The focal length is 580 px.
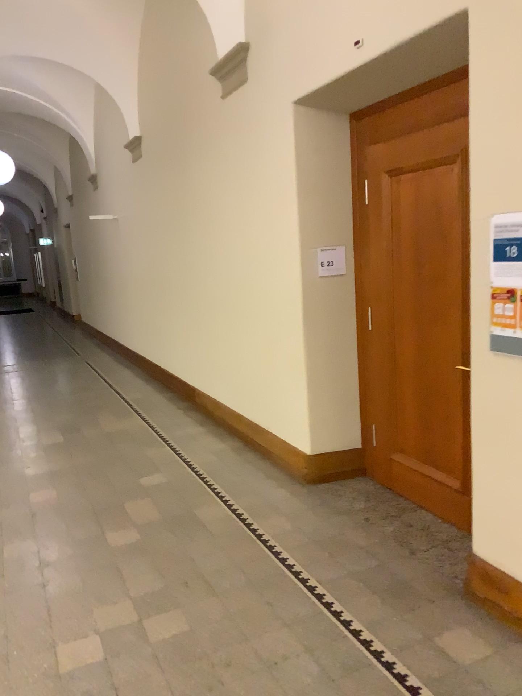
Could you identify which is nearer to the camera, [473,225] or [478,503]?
[473,225]

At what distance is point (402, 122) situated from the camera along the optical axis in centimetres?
350

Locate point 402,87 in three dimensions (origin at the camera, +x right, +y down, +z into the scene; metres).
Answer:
(0.83, -1.48, 3.36)

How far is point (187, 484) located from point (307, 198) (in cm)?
229

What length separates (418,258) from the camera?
11.6 feet

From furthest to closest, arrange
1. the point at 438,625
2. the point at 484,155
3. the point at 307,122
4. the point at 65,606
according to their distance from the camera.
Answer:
the point at 307,122 → the point at 65,606 → the point at 438,625 → the point at 484,155

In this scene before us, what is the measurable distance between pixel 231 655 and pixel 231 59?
4.20 metres

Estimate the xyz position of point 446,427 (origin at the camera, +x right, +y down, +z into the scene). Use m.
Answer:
(1.12, 0.52, 3.47)

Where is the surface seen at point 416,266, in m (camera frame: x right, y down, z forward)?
(0.97, -0.46, 3.56)

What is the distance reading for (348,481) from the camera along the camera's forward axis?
429 centimetres

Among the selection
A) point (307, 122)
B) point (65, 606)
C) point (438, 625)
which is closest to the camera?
point (438, 625)

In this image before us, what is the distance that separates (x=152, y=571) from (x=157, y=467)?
1.53 meters

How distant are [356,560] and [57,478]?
2574 mm

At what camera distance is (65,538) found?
144 inches

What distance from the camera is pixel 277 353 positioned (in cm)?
450

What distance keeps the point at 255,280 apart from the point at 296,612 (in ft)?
8.64

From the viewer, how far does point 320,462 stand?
14.1 ft

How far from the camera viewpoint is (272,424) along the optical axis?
4750 millimetres

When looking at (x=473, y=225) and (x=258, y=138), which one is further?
(x=258, y=138)

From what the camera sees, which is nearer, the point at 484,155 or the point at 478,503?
the point at 484,155

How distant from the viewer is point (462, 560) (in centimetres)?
312

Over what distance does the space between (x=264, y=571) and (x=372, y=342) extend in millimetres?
1735

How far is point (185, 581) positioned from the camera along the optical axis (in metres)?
3.10
